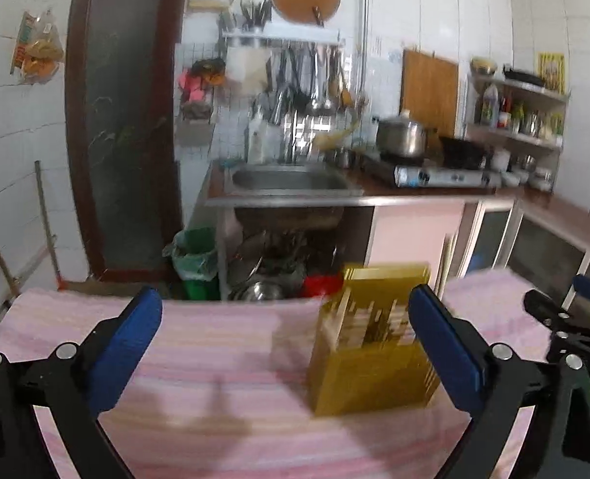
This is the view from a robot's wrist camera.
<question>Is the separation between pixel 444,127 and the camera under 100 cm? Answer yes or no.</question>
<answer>No.</answer>
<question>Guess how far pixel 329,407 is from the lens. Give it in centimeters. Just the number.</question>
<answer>30.0</answer>
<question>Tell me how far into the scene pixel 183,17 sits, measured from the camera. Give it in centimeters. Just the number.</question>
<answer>107.3</answer>
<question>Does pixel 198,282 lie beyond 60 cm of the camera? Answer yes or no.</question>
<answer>Yes.</answer>
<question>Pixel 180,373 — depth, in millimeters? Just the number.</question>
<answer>345</answer>
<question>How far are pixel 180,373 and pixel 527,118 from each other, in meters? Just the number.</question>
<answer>2.103</answer>
